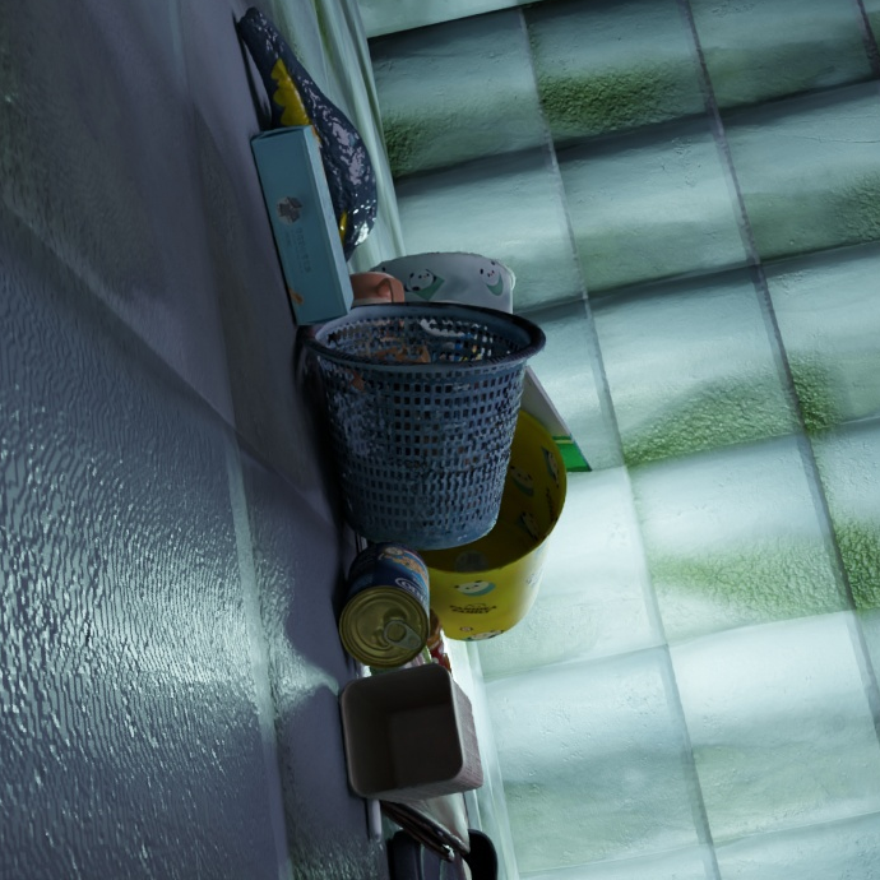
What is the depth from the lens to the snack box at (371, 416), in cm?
124.7
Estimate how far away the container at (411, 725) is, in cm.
93.3
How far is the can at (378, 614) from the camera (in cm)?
102.2
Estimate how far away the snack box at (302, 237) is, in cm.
106.6
